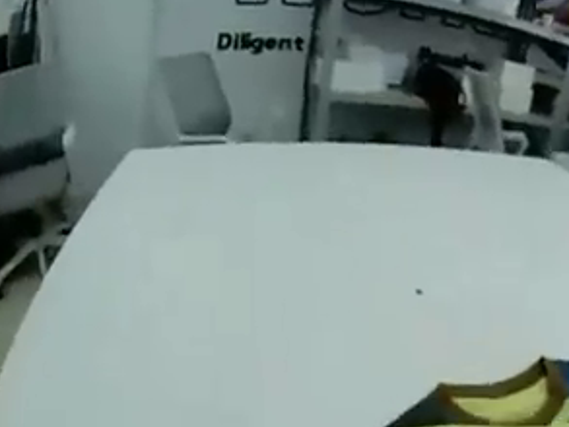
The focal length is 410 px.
The 3D distance between pixel (515, 105) and pixel (300, 132) comes to 1355 mm.
Pixel (300, 132) sits 2624 mm from the camera.
Comparing pixel (193, 222) with pixel (515, 105), the object at greater depth is pixel (515, 105).
The z-distance from the camera to pixel (556, 148) is 2195 mm.
The depth at pixel (98, 197) is 711 mm.
Seen from the camera, pixel (146, 152) lies at a depth of 926 mm.
Pixel (156, 371) is at a depth of 351 mm.
